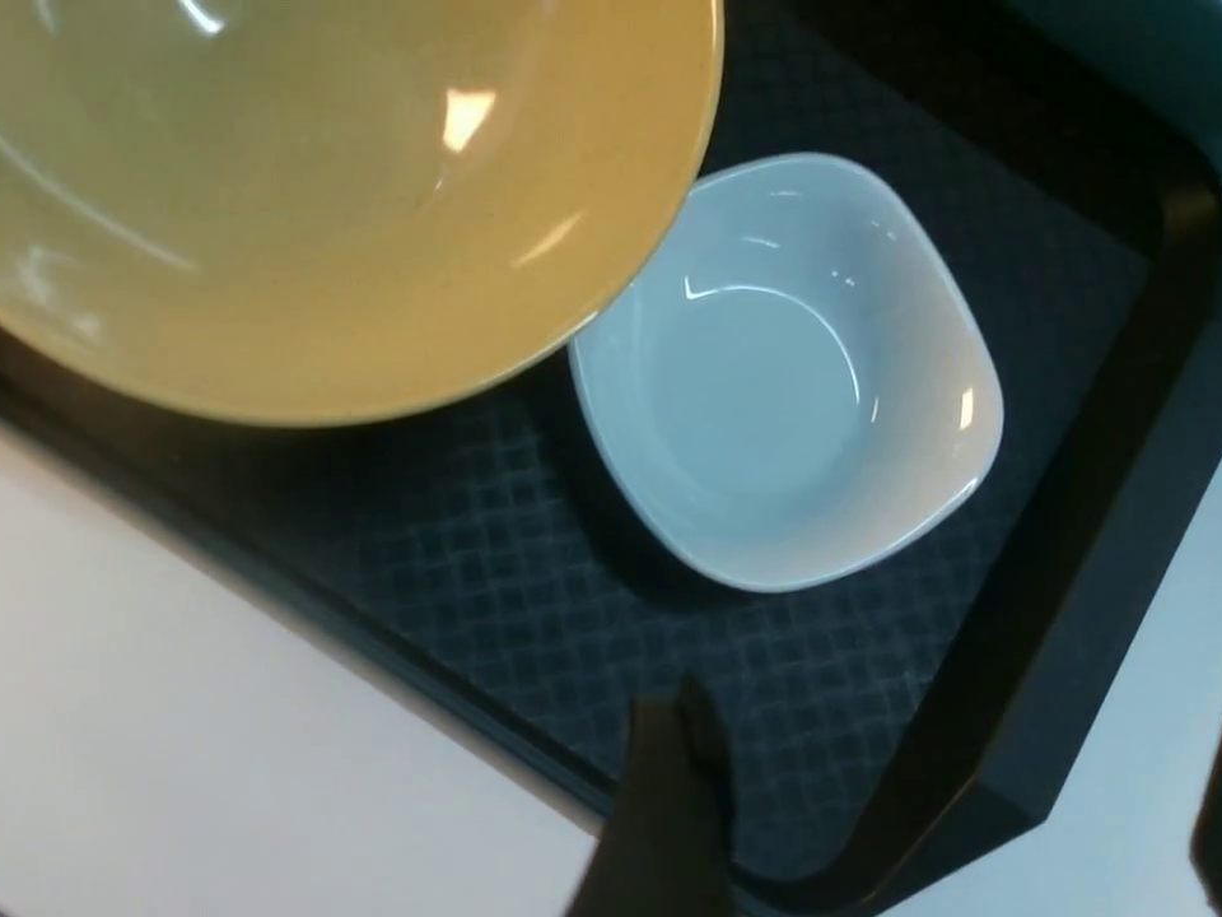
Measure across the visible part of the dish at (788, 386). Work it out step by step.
Actual size ~ 13.1 cm
Opposite edges: (612, 472), (951, 278)
Size in pixels = sqrt((951 - 612)**2 + (472 - 278)**2) = 391 px
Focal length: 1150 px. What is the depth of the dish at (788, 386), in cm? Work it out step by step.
Depth = focal length * actual size / size in pixels = 1150 * 13.1 / 391 = 38.5 cm
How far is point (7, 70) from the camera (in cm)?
33.0
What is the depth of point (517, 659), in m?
0.36
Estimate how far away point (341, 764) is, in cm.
34.4
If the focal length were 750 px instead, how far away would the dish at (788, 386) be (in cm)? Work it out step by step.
Depth = focal length * actual size / size in pixels = 750 * 13.1 / 391 = 25.1 cm
